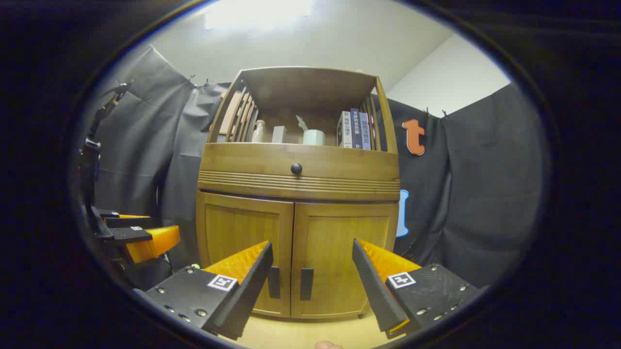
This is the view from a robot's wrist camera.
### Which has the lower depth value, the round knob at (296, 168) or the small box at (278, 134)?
round knob

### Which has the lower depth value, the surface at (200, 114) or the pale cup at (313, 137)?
pale cup at (313, 137)

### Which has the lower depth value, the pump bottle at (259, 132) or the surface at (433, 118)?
pump bottle at (259, 132)

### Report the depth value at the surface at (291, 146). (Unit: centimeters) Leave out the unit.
36.8

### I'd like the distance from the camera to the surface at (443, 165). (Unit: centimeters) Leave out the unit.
70.2

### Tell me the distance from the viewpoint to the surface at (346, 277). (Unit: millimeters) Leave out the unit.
319

